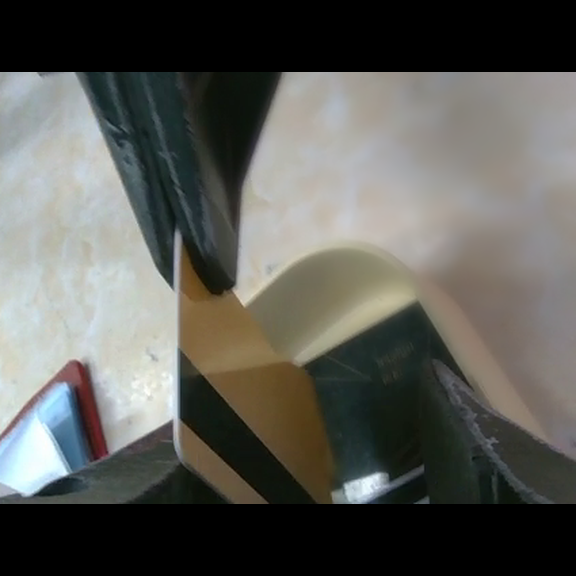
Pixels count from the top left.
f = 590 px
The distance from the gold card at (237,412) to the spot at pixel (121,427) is 20 cm.
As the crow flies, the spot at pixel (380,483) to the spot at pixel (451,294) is 7 cm.
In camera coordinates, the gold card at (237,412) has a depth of 11 cm.
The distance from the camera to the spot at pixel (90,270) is 35 cm.
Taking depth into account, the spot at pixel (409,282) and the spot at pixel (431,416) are 5 cm apart.
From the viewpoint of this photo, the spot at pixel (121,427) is 30 cm away.
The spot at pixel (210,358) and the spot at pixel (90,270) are 27 cm apart.
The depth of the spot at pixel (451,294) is 20 cm.
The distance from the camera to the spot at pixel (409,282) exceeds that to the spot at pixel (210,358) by 7 cm.
